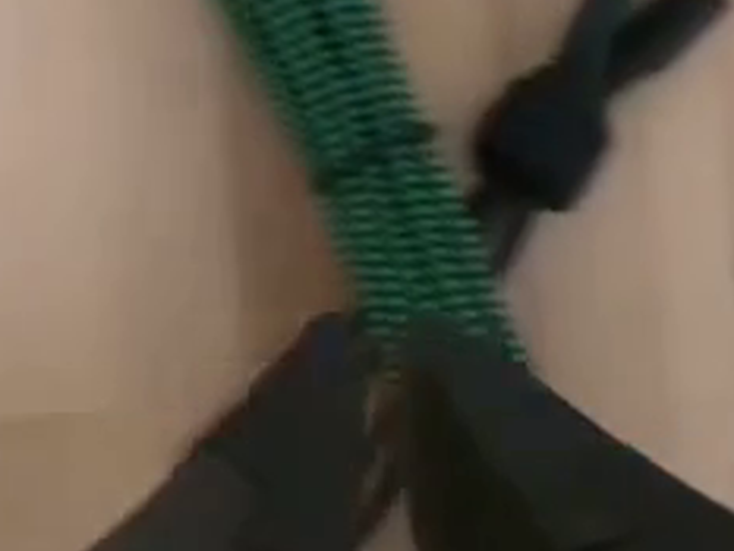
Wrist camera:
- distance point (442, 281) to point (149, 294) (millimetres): 49
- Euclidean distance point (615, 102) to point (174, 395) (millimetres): 90
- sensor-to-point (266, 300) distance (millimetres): 170
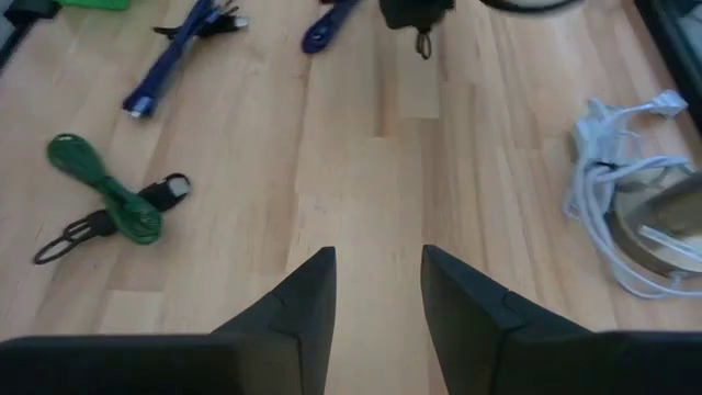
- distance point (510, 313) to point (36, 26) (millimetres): 576
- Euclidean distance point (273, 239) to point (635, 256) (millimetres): 292
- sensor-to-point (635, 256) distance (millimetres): 281
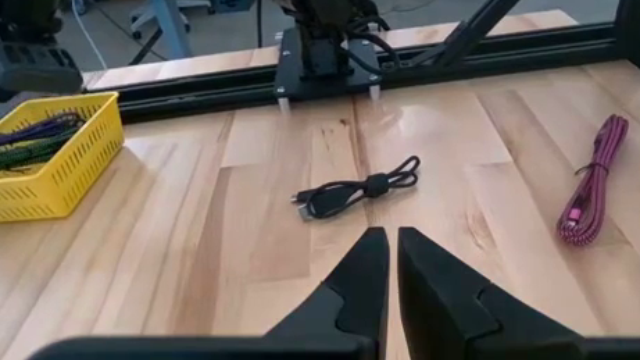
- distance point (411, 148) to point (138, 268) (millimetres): 261
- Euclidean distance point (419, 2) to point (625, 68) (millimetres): 2931
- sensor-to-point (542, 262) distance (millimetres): 305
